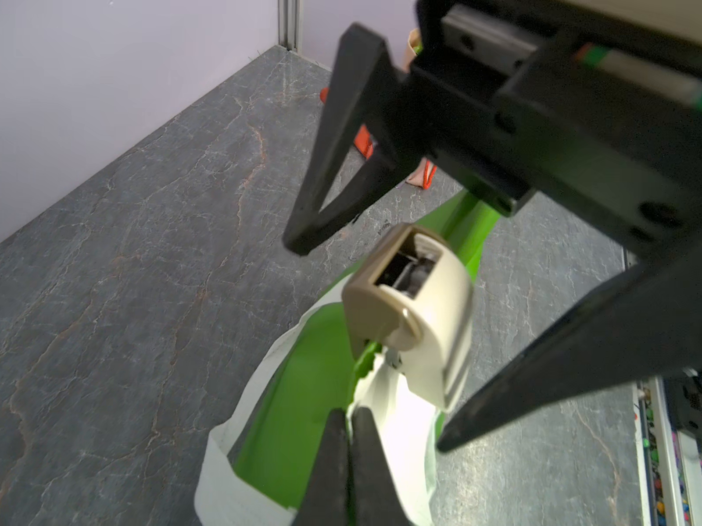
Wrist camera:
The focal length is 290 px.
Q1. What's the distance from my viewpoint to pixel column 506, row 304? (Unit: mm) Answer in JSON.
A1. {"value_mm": 393}

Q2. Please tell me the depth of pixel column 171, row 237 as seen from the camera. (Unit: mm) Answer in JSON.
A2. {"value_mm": 342}

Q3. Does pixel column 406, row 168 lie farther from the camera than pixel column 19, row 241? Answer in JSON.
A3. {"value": false}

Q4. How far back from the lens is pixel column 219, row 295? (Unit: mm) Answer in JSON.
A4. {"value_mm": 321}

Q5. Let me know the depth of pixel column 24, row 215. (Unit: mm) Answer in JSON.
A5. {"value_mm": 313}

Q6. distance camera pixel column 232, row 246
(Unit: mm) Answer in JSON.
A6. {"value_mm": 353}

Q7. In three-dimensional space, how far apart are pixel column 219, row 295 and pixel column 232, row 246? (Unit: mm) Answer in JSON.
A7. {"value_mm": 61}

